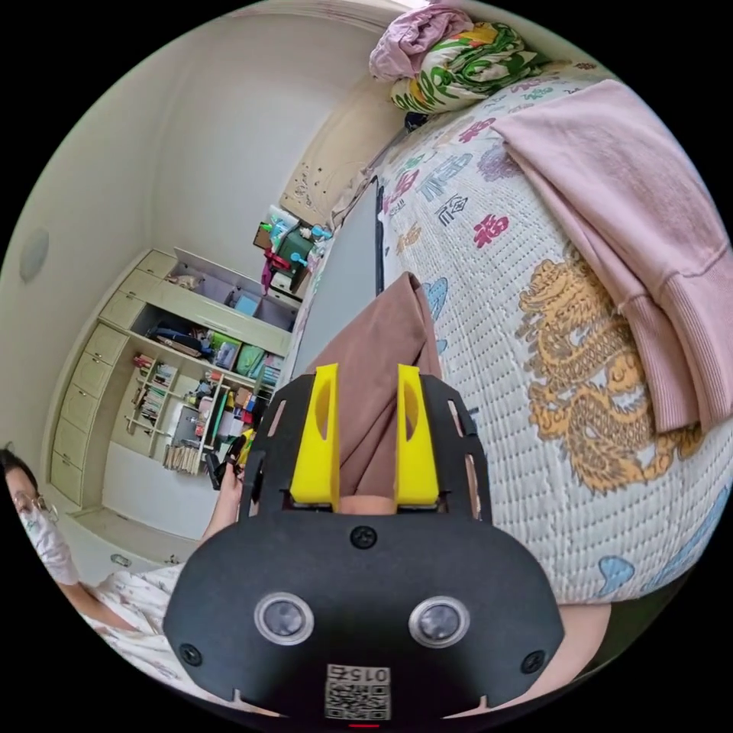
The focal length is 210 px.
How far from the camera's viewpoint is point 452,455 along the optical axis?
0.229 ft

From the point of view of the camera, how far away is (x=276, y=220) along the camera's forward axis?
2.226 metres

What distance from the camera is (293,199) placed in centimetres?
206.7

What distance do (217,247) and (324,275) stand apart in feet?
9.762

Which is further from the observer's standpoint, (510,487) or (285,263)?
(285,263)

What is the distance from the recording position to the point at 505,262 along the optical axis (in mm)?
190

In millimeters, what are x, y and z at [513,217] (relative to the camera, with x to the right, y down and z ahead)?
(193, -196, 187)

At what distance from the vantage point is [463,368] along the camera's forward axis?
213mm

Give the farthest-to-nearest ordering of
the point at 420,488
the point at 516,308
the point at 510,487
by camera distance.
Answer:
the point at 516,308
the point at 510,487
the point at 420,488

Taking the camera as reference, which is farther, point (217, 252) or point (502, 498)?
point (217, 252)

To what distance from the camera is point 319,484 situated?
0.062m

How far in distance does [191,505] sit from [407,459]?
13.308 feet

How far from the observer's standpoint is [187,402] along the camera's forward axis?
2787 millimetres

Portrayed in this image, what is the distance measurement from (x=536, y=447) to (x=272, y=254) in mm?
3092

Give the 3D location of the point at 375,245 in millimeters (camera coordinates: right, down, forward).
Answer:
(39, -347, 527)

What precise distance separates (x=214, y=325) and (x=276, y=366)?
4.026ft

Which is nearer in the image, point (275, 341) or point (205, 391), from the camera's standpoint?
point (205, 391)

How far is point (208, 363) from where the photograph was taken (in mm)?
2751

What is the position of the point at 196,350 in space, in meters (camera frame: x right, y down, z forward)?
(-2.506, -0.333, 2.690)

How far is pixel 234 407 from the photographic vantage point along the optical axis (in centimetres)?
311.2

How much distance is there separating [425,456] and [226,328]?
12.178 feet

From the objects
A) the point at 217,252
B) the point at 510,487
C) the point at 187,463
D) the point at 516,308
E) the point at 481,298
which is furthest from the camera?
the point at 217,252

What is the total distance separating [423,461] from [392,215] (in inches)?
27.68
